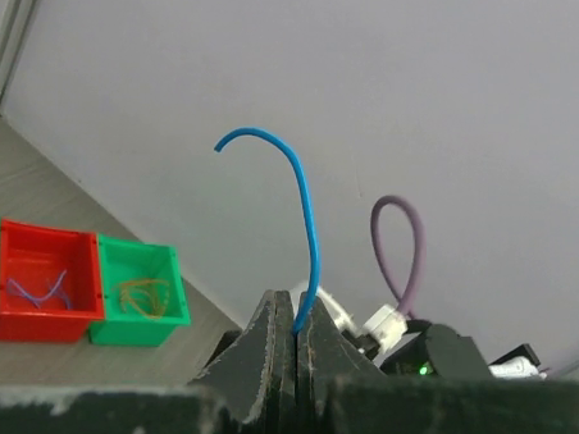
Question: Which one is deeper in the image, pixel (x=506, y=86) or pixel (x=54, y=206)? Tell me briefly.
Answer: For pixel (x=54, y=206) versus pixel (x=506, y=86), the deeper object is pixel (x=54, y=206).

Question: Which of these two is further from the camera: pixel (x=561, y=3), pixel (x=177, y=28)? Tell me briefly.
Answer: Looking at pixel (x=561, y=3) and pixel (x=177, y=28), the one further back is pixel (x=177, y=28).

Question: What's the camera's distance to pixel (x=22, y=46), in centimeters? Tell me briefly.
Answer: In this image, the depth of pixel (x=22, y=46) is roughly 85.4cm.

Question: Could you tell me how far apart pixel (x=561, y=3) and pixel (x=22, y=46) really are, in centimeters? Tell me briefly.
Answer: The direct distance between pixel (x=561, y=3) and pixel (x=22, y=46) works out to 80.6cm.

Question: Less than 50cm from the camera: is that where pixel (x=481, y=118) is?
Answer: no

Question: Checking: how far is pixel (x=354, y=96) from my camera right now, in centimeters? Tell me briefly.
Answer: Measured from the camera, pixel (x=354, y=96) is 69.5cm away.

